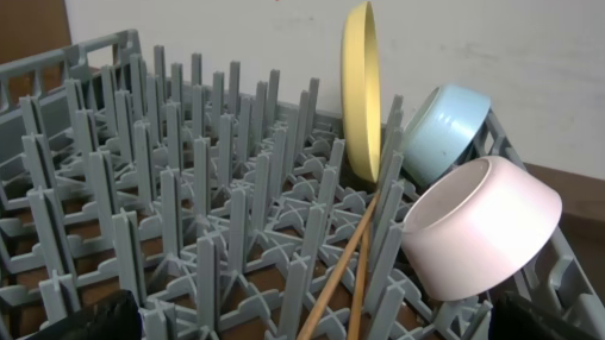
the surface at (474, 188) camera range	25.2 centimetres
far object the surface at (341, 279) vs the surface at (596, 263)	The surface at (596, 263)
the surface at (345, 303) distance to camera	29.3 centimetres
